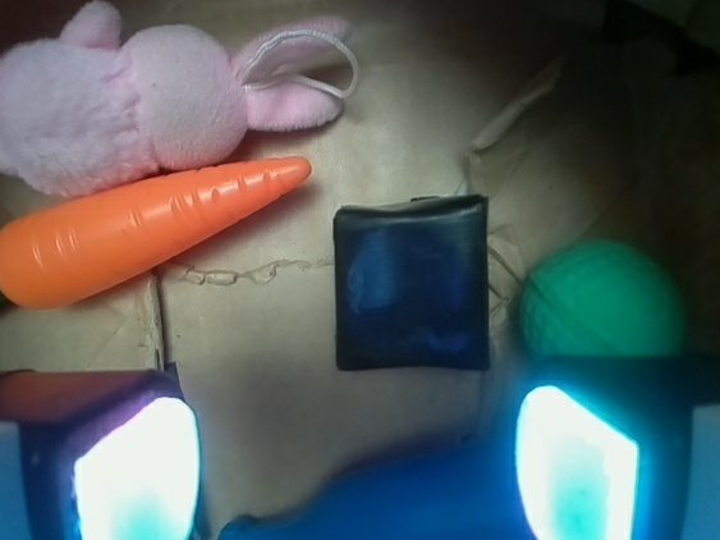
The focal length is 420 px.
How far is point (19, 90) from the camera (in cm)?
9.3
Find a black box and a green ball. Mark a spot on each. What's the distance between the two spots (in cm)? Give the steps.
Black box: pixel (412, 282), depth: about 11.1 cm
Green ball: pixel (601, 298), depth: about 9.9 cm
Gap across the image: about 4.4 cm
Depth gap = 11.1 - 9.9 = 1.2 cm
Straight-line distance = sqrt(gap across the image^2 + depth gap^2) = sqrt(4.4^2 + 1.2^2) = 4.6 cm
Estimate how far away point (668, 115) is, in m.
0.120
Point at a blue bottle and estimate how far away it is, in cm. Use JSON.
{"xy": [385, 517], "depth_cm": 11.0}
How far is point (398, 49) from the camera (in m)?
0.133
